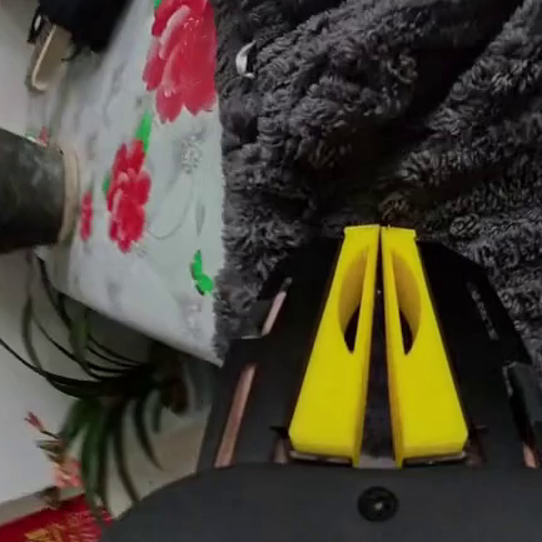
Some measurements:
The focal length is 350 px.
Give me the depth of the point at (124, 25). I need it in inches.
16.9

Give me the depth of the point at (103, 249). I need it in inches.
19.1

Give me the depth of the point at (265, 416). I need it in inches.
2.8

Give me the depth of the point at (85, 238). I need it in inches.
21.4

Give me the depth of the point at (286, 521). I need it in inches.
2.0

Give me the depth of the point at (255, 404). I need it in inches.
2.9

